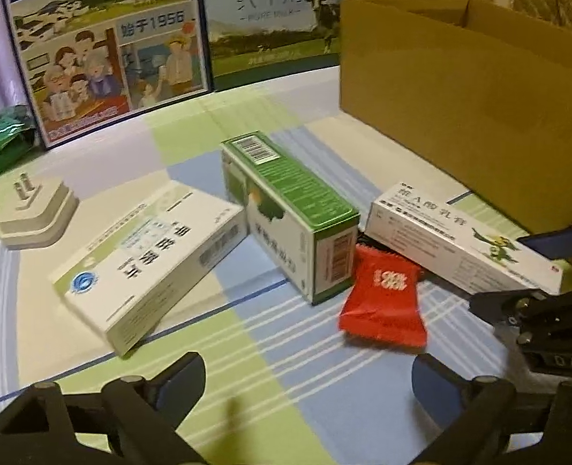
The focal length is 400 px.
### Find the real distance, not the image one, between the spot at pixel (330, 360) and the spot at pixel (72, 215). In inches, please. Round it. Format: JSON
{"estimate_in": 10}

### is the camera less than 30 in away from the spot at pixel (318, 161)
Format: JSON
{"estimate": true}

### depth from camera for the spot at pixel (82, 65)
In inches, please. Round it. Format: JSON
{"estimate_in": 15}

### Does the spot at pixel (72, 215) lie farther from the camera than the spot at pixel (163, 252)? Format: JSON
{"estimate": true}

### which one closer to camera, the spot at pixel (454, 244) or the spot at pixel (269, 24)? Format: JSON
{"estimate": "spot at pixel (454, 244)"}

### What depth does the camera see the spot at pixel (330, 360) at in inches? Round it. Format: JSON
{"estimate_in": 8}

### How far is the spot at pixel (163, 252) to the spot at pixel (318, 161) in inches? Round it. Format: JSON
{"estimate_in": 7}

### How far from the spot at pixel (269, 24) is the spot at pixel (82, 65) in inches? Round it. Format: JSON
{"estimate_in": 9}

